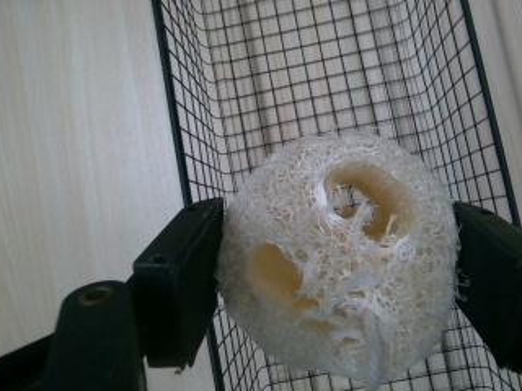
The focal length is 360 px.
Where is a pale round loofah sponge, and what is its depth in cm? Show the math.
Location: (335, 277)
Edges: (322, 369), (359, 136)
Size in the image = √((359 − 322)² + (369 − 136)²) = 236 px
Physical size ≈ 5.5 cm
Depth = focal length × physical size ÷ size in the image = 360 × 5.5 ÷ 236 = 8.4 cm
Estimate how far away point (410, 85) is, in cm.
24.1
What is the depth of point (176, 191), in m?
0.246
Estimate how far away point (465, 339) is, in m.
0.226
